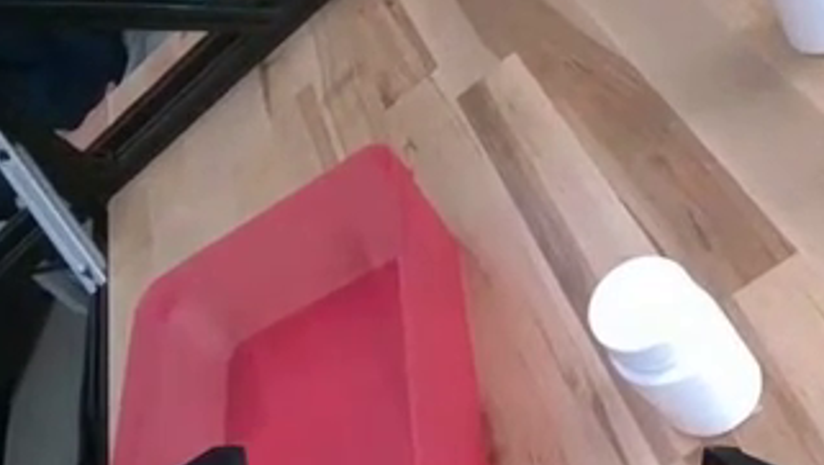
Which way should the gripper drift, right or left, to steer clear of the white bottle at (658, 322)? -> Left.
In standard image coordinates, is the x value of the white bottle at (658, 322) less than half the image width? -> No.
